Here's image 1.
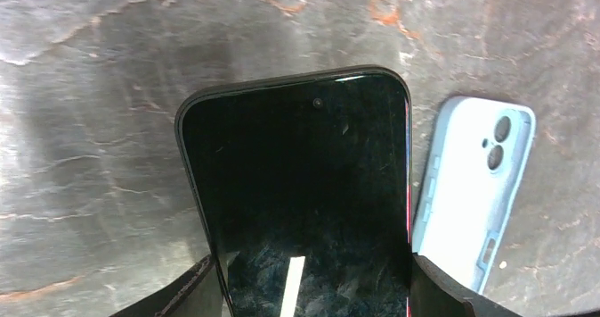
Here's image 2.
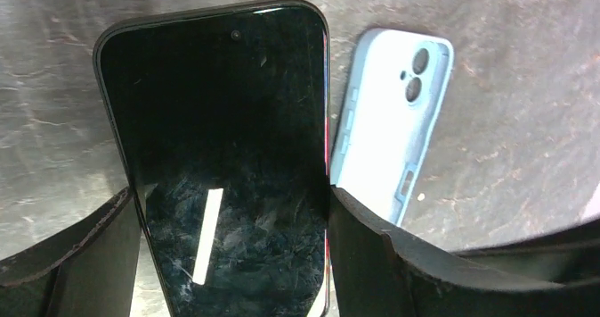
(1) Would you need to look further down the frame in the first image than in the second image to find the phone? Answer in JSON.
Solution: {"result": "yes"}
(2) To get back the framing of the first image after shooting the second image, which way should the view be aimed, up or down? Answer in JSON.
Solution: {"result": "up"}
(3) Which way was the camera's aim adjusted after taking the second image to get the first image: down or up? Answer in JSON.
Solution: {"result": "up"}
